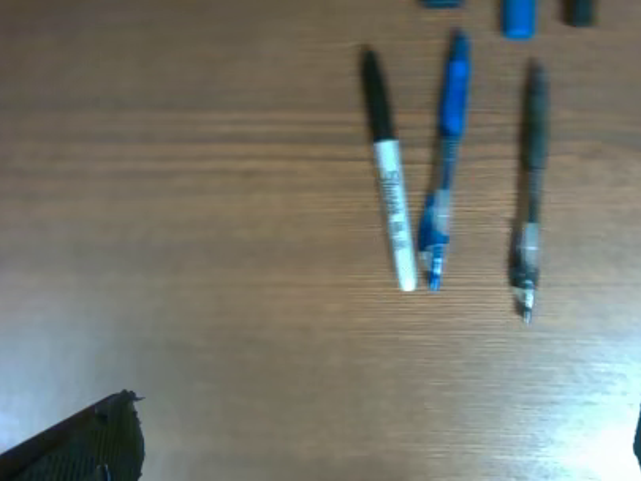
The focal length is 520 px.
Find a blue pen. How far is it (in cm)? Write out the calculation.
Pixel: (436, 223)
Opposite edges: (428, 278), (462, 34)
Apparent size = sqrt((462 - 428)^2 + (278 - 34)^2) = 246 px
Real size: about 14.0 cm
Distance from the camera = focal length * real size / apparent size = 520 * 14.0 / 246 = 29.6 cm
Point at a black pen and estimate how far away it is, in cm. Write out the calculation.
Pixel: (379, 114)
Opposite edges: (369, 49), (410, 290)
Apparent size = sqrt((410 - 369)^2 + (290 - 49)^2) = 244 px
Real size: about 14.1 cm
Distance from the camera = focal length * real size / apparent size = 520 * 14.1 / 244 = 30.0 cm
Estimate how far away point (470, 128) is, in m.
0.29
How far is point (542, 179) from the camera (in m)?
0.29
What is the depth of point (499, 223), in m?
0.30
